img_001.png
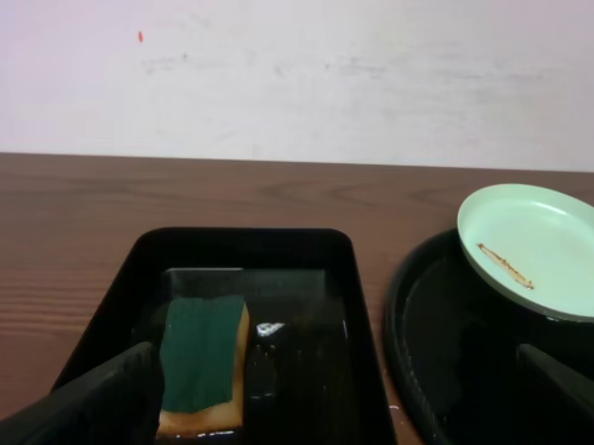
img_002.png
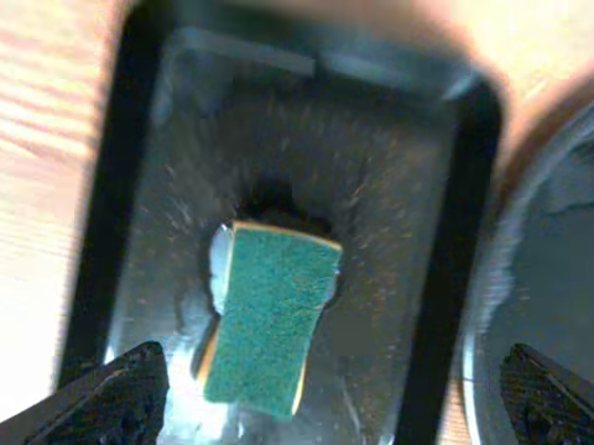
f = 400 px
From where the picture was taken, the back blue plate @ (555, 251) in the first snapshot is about 388 mm away.
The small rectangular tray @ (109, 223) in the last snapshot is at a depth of 205 mm.
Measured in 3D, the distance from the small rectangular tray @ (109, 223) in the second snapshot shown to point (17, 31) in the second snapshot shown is 110 mm.
